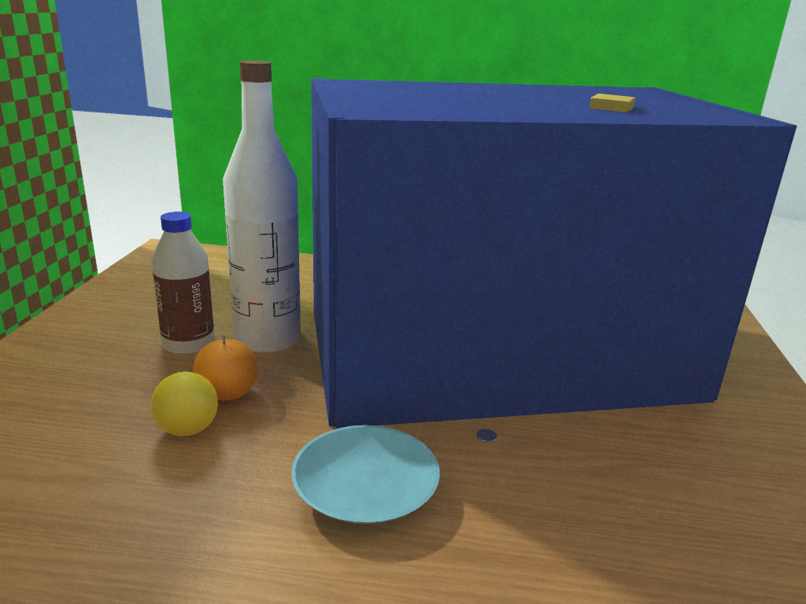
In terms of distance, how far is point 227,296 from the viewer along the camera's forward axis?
2.843 feet

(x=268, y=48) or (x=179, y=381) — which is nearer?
(x=179, y=381)

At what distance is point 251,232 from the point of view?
68.0 centimetres

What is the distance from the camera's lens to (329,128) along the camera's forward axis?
504 mm

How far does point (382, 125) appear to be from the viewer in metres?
0.507

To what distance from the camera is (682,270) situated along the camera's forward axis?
61.2 cm

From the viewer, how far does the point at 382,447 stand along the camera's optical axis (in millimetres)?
579

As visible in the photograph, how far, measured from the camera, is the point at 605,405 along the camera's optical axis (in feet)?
2.178

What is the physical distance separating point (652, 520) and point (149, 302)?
2.059 ft

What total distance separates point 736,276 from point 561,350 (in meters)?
0.178

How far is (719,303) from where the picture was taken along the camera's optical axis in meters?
0.635

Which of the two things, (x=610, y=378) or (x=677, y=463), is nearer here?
(x=677, y=463)

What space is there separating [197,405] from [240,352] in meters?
0.077

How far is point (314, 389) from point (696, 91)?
0.712 meters

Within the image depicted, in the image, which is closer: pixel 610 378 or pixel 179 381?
pixel 179 381

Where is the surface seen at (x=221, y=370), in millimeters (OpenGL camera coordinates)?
(-169, -64, -619)

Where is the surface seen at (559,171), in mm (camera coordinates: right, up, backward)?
(129, 107, -549)
